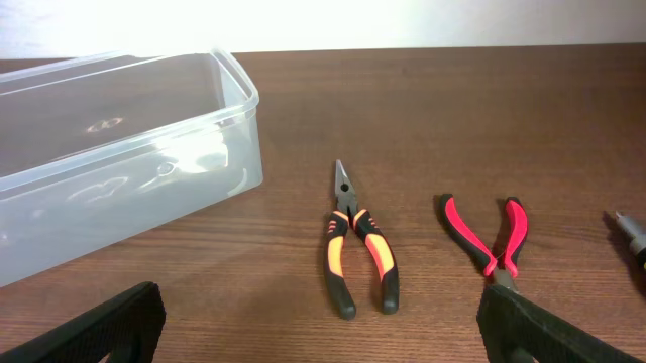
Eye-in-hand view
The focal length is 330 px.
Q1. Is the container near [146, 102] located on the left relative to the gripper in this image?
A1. Yes.

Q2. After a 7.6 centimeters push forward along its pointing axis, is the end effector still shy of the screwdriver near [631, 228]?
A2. Yes.

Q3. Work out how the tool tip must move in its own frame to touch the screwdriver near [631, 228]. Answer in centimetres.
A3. The gripper should go 25.4 centimeters right, 7.5 centimeters down and 15.6 centimeters forward.

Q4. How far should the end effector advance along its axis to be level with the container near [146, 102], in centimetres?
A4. Close to 31.7 centimeters.

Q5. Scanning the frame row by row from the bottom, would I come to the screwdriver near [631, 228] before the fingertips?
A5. No.

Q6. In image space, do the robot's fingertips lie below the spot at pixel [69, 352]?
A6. No.

